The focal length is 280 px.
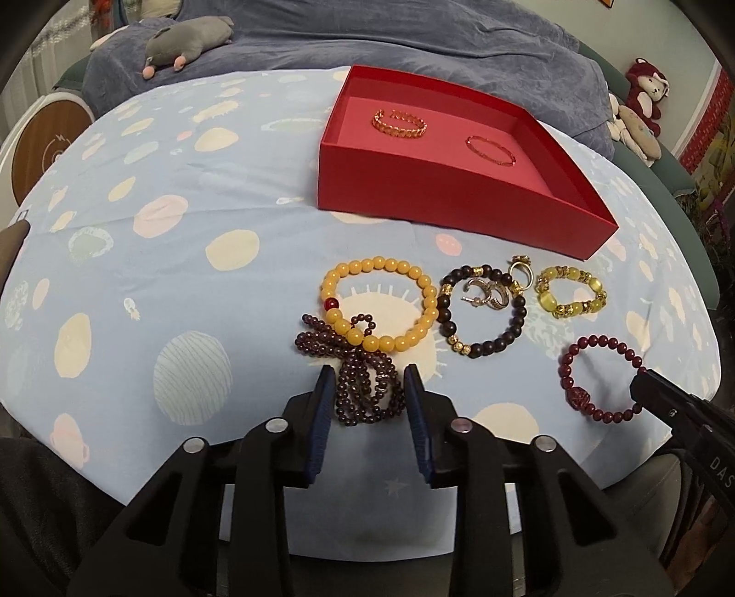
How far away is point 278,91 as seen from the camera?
299 millimetres

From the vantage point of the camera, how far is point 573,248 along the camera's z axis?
0.628ft

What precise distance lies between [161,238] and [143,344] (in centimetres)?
7.7

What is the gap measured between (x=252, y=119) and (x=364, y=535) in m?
0.36

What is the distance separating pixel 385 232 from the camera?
0.18 meters

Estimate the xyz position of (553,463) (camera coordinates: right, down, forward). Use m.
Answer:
(0.050, 0.045, 0.054)

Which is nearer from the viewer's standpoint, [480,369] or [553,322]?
[480,369]

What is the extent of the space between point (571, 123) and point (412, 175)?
118.1cm

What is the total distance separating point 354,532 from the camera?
0.09 meters

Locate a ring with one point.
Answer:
(521,271)

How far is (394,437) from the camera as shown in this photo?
4.59 inches

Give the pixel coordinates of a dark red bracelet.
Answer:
(602, 376)

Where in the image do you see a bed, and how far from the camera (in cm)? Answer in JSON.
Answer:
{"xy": [193, 193], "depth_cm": 17.7}

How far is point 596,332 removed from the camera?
16.5 cm

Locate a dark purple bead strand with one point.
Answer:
(363,390)

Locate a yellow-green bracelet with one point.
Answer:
(572,294)

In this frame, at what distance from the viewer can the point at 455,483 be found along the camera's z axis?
6.5 centimetres

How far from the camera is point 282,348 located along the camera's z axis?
0.13m

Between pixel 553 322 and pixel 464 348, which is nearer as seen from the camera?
pixel 464 348

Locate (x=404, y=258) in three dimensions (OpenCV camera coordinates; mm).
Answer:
(22, -24, 170)

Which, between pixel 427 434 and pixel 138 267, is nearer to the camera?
pixel 427 434

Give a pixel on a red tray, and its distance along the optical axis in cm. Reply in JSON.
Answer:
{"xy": [459, 202], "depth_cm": 16.7}

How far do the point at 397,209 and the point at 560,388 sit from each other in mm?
156
